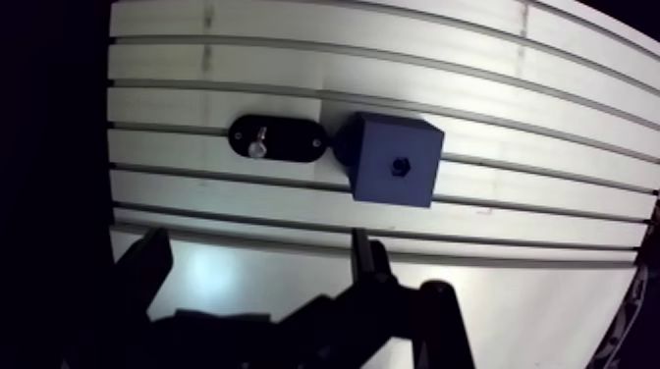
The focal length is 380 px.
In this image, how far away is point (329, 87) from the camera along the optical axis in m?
0.380

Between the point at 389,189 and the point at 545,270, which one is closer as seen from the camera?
the point at 389,189

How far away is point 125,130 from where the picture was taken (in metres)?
0.388

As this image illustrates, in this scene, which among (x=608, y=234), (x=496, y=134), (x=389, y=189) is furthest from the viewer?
(x=608, y=234)

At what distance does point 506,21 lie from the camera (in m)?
0.353

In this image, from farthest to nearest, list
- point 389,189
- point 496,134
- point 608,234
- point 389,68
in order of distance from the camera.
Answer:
point 608,234, point 496,134, point 389,68, point 389,189

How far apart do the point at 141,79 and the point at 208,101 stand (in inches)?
3.47

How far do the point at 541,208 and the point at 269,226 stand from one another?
1.144ft

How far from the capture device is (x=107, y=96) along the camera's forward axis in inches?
14.65

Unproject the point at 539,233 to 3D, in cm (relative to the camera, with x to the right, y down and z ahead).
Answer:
(28.5, 5.1, 44.4)

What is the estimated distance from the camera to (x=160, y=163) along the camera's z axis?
40.2 cm

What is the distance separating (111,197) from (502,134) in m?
0.477

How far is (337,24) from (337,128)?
0.111 meters

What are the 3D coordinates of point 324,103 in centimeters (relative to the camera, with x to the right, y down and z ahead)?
(-0.2, -9.5, 38.6)

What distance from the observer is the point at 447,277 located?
0.450 m

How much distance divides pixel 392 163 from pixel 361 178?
0.101 ft

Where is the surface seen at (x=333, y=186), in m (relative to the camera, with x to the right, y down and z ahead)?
(0.008, -0.009, 0.422)

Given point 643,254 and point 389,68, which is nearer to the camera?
point 389,68

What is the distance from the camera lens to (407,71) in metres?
0.375

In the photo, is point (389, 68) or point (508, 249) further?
point (508, 249)

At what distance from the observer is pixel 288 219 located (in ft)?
1.408

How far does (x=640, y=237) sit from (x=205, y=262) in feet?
2.170

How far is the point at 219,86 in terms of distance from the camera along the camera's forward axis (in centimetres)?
38.2
